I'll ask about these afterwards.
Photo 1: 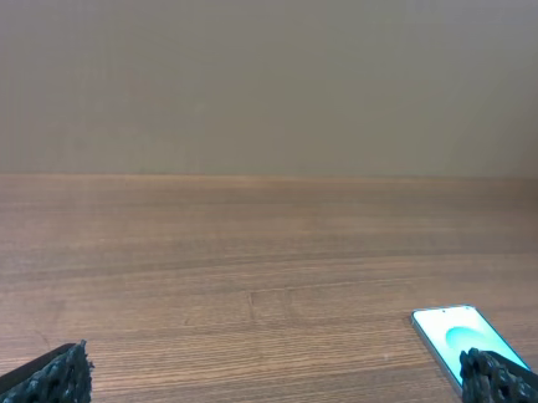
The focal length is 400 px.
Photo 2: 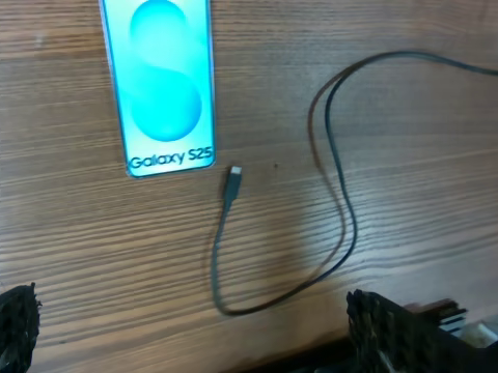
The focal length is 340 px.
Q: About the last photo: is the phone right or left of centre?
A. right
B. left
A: B. left
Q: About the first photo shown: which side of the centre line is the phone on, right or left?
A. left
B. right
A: B. right
